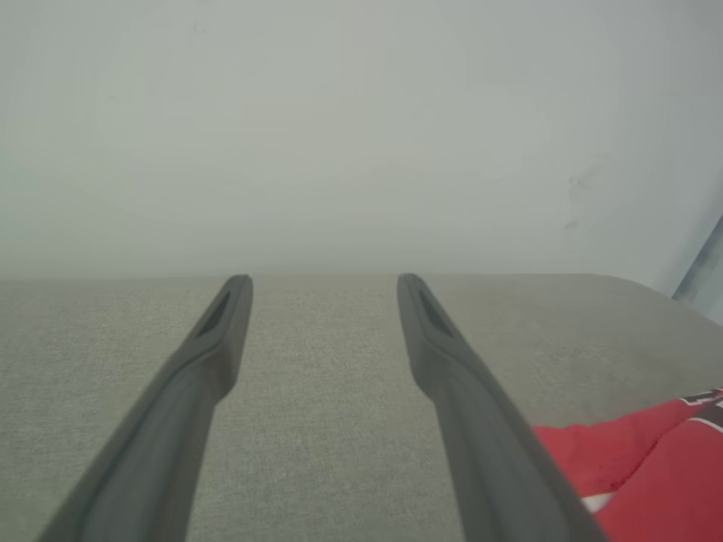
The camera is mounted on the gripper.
<question>Looking at this photo, what's the depth of the spot at (525,99) (centimeters)? Tell me briefly.</question>
<answer>I'd estimate 62.6 centimeters.</answer>
<question>Looking at this photo, what's the depth of the spot at (202,76) (centimeters)? Tell me briefly.</question>
<answer>I'd estimate 45.8 centimeters.</answer>
<question>Looking at this photo, what's the depth of the spot at (483,86) (centimeters)? Tell me briefly.</question>
<answer>I'd estimate 59.0 centimeters.</answer>
<question>Looking at this photo, what's the depth of the spot at (682,118) (centimeters)? Tell me briefly.</question>
<answer>I'd estimate 76.0 centimeters.</answer>
<question>Looking at this photo, what's the depth of the spot at (10,92) (centimeters)? Tell me briefly.</question>
<answer>I'd estimate 39.9 centimeters.</answer>
<question>Looking at this photo, what's the depth of the spot at (697,324) (centimeters)? Tell me briefly.</question>
<answer>I'd estimate 48.7 centimeters.</answer>
